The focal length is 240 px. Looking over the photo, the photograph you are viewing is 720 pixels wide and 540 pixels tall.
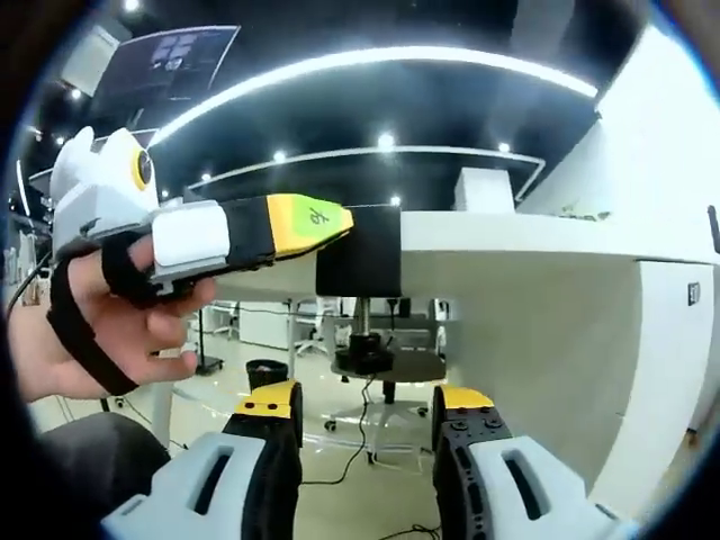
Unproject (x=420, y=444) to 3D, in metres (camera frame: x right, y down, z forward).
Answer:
(0.214, 0.744, 0.792)

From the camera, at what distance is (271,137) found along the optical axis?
2.777m

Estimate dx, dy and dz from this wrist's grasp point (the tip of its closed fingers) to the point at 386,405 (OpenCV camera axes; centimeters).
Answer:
(7.0, 60.8, 89.9)

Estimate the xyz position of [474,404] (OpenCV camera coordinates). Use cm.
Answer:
(4.1, 5.3, 7.6)

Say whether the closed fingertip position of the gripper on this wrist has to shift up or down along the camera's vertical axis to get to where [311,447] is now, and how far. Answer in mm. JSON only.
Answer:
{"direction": "down", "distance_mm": 692}

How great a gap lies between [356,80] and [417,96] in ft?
2.484

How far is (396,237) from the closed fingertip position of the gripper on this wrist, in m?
0.074

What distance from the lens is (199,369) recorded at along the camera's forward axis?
48.65 inches

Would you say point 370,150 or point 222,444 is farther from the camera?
point 370,150

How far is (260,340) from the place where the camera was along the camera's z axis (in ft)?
6.759

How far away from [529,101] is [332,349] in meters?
3.427

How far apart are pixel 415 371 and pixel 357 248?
0.836m

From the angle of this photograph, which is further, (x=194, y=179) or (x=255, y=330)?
(x=194, y=179)

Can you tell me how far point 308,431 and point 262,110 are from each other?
3230 mm

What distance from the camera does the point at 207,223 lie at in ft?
0.249

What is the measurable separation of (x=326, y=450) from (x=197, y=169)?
176.09 inches

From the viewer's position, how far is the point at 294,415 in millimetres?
76

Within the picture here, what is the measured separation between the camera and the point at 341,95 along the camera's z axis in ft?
7.176

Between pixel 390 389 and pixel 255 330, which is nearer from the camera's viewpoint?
pixel 390 389

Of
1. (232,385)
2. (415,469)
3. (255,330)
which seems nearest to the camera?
(415,469)

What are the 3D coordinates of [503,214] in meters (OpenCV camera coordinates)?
(0.083, -0.035, 0.129)

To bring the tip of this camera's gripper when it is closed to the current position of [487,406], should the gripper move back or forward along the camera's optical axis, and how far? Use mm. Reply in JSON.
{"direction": "back", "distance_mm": 55}

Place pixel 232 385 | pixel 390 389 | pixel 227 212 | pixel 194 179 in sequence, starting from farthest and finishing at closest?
pixel 194 179, pixel 232 385, pixel 390 389, pixel 227 212

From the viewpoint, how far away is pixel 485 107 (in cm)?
222.9

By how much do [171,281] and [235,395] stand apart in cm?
142.1

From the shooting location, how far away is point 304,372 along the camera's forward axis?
1630 millimetres

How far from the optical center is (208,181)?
341.2cm
